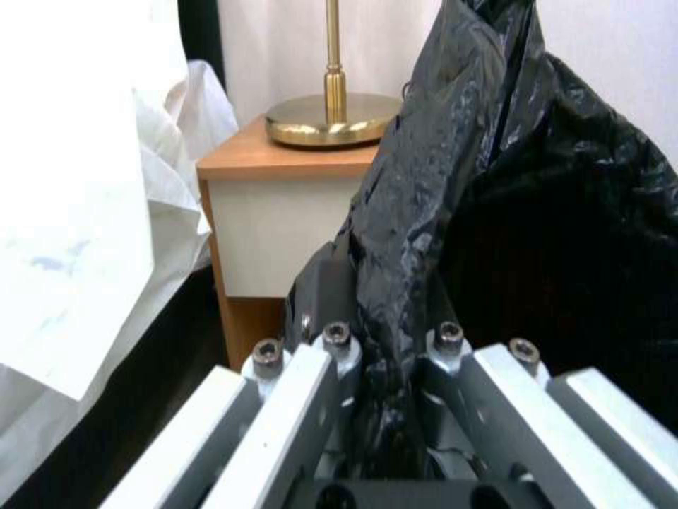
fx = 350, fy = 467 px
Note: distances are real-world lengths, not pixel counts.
1. Kindly provide the distance between point [592, 117] and point [498, 299].
8.6 cm.
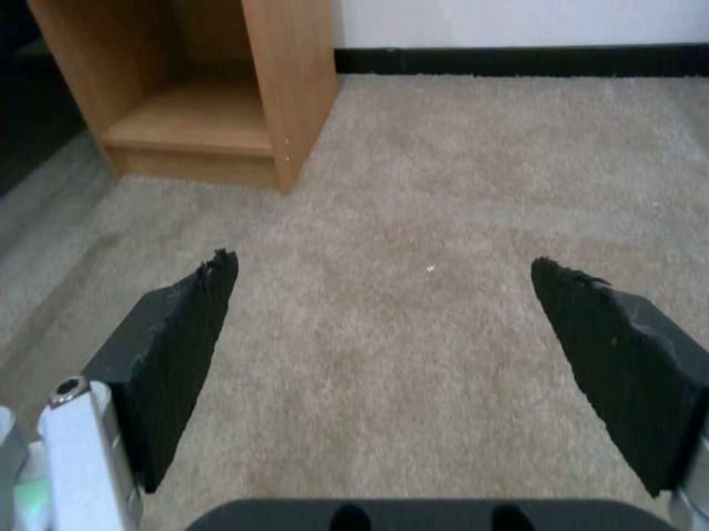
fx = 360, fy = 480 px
2. Kindly provide the distance between point [543, 326] and point [21, 112].
132.2 cm.
